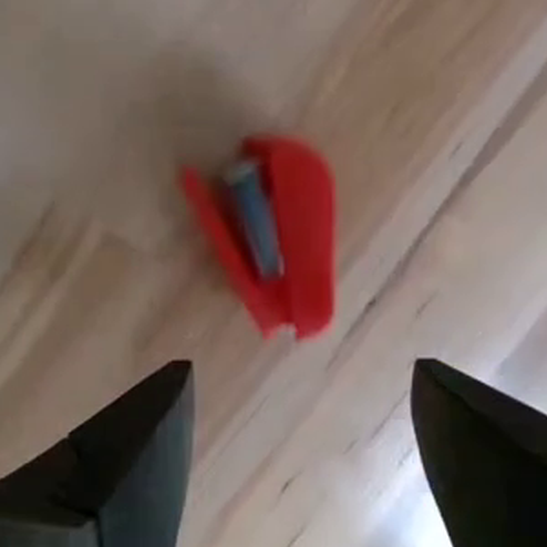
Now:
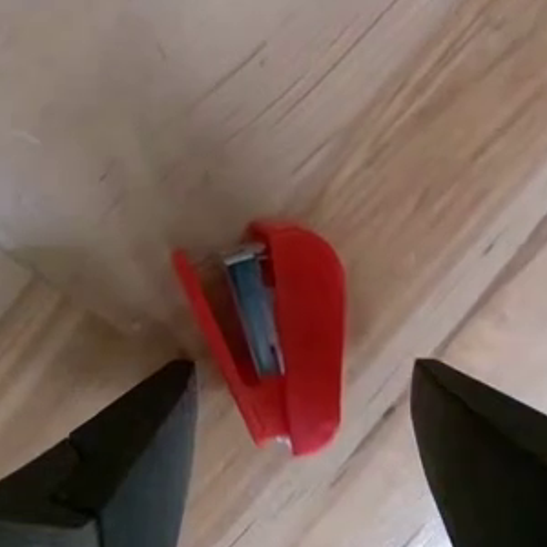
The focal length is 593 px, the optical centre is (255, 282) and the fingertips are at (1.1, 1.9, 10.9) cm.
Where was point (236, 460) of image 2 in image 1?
[247, 350]
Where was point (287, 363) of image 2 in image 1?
[286, 265]
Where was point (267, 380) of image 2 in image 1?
[269, 279]
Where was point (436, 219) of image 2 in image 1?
[410, 125]
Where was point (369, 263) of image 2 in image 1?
[353, 167]
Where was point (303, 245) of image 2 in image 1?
[299, 163]
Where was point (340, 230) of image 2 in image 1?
[327, 137]
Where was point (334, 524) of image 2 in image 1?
[332, 397]
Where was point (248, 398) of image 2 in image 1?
[254, 296]
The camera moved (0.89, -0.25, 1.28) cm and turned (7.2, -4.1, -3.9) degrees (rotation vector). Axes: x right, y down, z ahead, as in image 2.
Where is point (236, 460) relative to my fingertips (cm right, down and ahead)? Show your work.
Same point in image 1: (247, 350)
Lens distortion: small
Without the rotation = (247, 350) rotated by (-7.2, 4.1, 3.9) degrees = (282, 428)
Parallax in x = 282 − 236 = 46 px
Pixels from centre = 282 − 255 = 27 px
Depth = (focal length × move right − pixels from centre × move ahead) ÷ parallax = (593 × 0.89 − 27 × 1.28) ÷ 46 = (527.77 − 34.56) ÷ 46 = 493.21 ÷ 46 = 10.7 cm
Right of the camera = (x − centre x) × depth ÷ focal length = (236 − 255) × 10.7 ÷ 593 = -0.3 cm
Down from the camera = (y − centre y) × depth ÷ focal length = (460 − 282) × 10.7 ÷ 593 = 3.2 cm
From the fingertips = (right, down, depth) − fingertips = (-0.3, 3.2, 10.7) − (1.1, 1.9, 10.9) = (-1.4, 1.3, -0.2) cm
Between the fingers? maybe
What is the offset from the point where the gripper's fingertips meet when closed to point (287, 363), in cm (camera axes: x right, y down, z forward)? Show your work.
Same point in image 1: (286, 265)
Lens distortion: small
Without the rotation = (286, 265) rotated by (-7.2, 4.1, 3.9) degrees = (328, 343)
Parallax in x = 328 − 287 = 41 px
Pixels from centre = 328 − 255 = 73 px
Depth = (focal length × move right − pixels from centre × move ahead) ÷ parallax = (593 × 0.89 − 73 × 1.28) ÷ 41 = (527.77 − 93.44) ÷ 41 = 434.33 ÷ 41 = 10.6 cm
Right of the camera = (x − centre x) × depth ÷ focal length = (287 − 255) × 10.6 ÷ 593 = 0.6 cm
Down from the camera = (y − centre y) × depth ÷ focal length = (363 − 282) × 10.6 ÷ 593 = 1.4 cm
From the fingertips = (right, down, depth) − fingertips = (0.6, 1.4, 10.6) − (1.1, 1.9, 10.9) = (-0.5, -0.5, -0.3) cm
Between the fingers? yes
